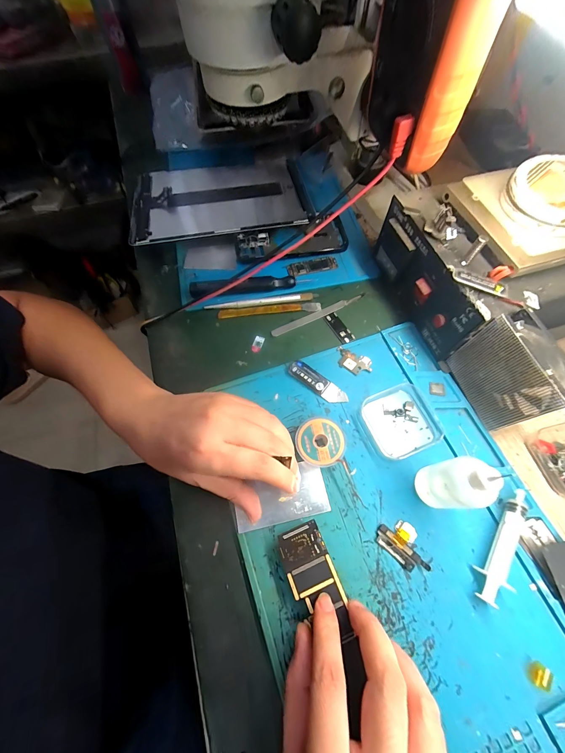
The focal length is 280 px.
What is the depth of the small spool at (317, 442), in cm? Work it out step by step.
Opposite edges: (295, 442), (345, 442)
Real size parallel to the image plane: about 4.7 cm
Size in pixels = 345 - 295 = 50 px
Depth = focal length * real size / size in pixels = 280 * 4.7 / 50 = 26.3 cm
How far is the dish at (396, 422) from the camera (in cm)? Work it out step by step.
Opposite edges: (381, 391), (415, 453)
Real size parallel to the image plane: about 6.8 cm
Size in pixels = sqrt((415 - 381)^2 + (453 - 391)^2) = 71 px
Depth = focal length * real size / size in pixels = 280 * 6.8 / 71 = 26.8 cm
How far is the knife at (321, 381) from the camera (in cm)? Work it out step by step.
Opposite edges: (290, 364), (344, 402)
Real size parallel to the image plane: about 6.9 cm
Size in pixels = sqrt((344 - 290)^2 + (402 - 364)^2) = 66 px
Depth = focal length * real size / size in pixels = 280 * 6.9 / 66 = 29.3 cm
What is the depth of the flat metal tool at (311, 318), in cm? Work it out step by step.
Opposite edges: (271, 334), (363, 295)
Real size parallel to the image plane: about 11.8 cm
Size in pixels = sqrt((363 - 271)^2 + (334 - 295)^2) = 100 px
Depth = focal length * real size / size in pixels = 280 * 11.8 / 100 = 33.0 cm
